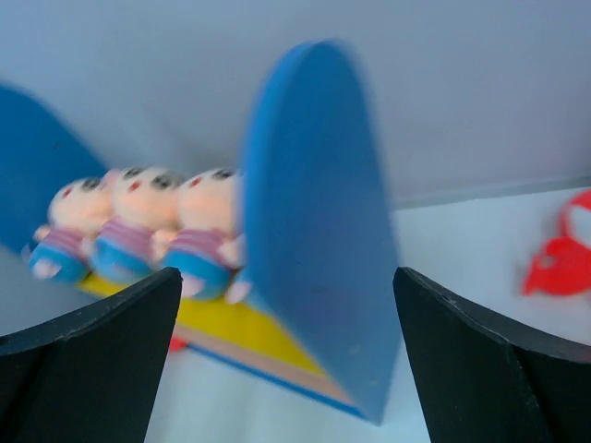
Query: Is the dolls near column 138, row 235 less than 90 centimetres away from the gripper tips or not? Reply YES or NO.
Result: YES
